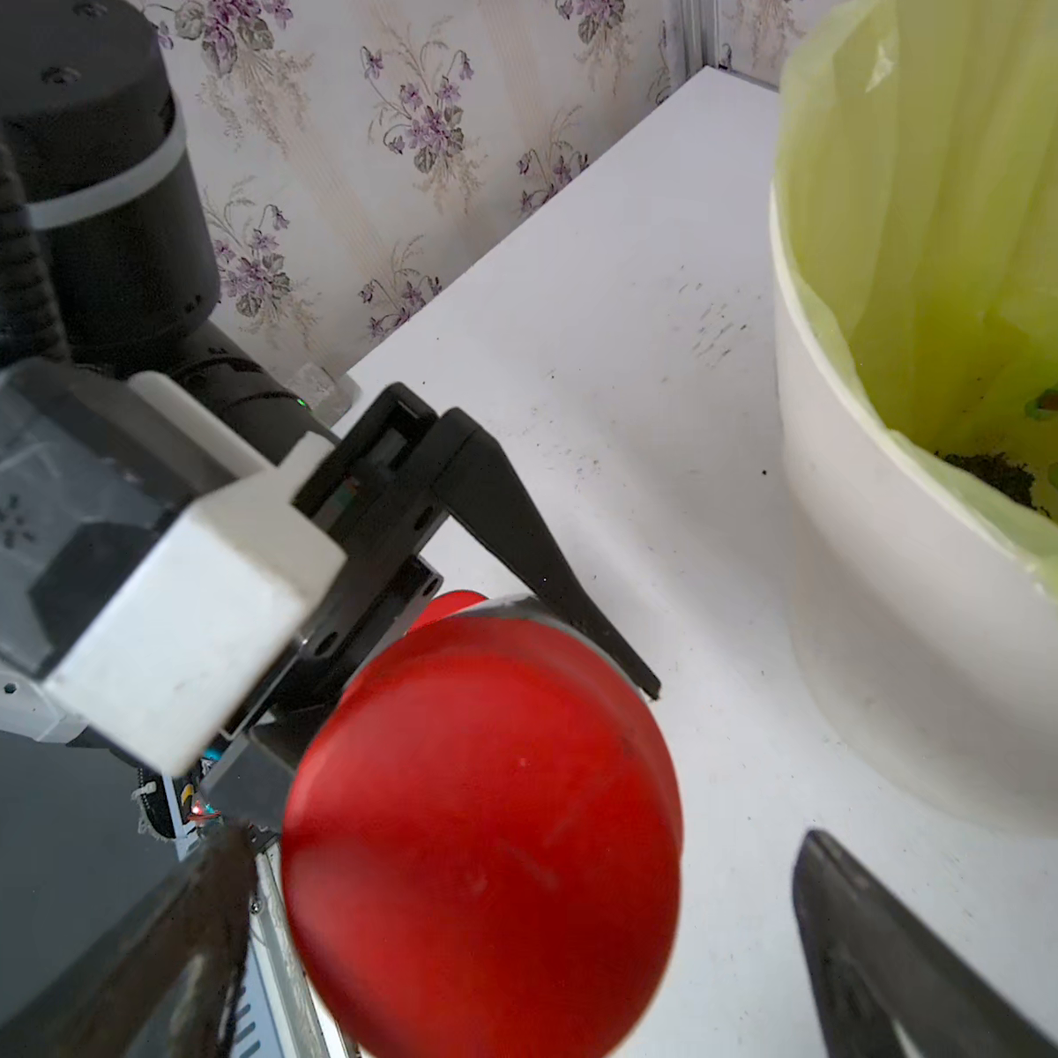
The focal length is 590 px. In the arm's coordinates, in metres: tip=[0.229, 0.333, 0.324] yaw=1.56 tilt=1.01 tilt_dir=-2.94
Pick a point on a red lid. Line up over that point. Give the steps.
Red lid: at (484, 806)
Where the gripper would land: (520, 864)
Offset right in the picture ≈ -0.005 m
Offset up in the picture ≈ 0.008 m
Picture right, in the arm's axes = (cos(yaw), sin(yaw)) = (cos(1.56), sin(1.56)) = (0.011, 1.000)
Picture up, in the arm's axes = (-sin(yaw), cos(yaw)) = (-1.000, 0.011)
Move = offset right × picture right + offset up × picture up = -0.005 × (0.011, 1.000) + 0.008 × (-1.000, 0.011) = (-0.008, -0.005) m
Target = tip + move = (0.229, 0.333) + (-0.008, -0.005) = (0.221, 0.328) m
Length of the move = √((-0.008)² + (-0.005)²) = 0.009 m
Lined up before moving (within 0.02 m)? 0.009 < 0.02, so yes
